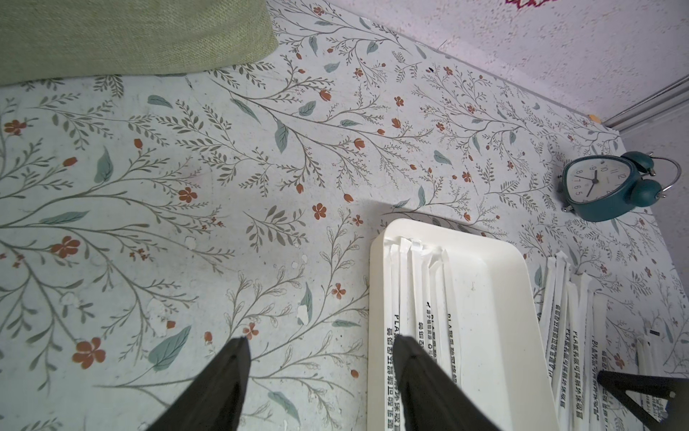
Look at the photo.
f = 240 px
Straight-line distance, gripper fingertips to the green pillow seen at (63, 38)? 25.0 centimetres
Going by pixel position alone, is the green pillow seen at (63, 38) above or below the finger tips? above
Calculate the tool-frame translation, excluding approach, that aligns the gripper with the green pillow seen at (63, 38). left 18.0 centimetres; up 11.4 centimetres
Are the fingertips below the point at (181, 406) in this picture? no
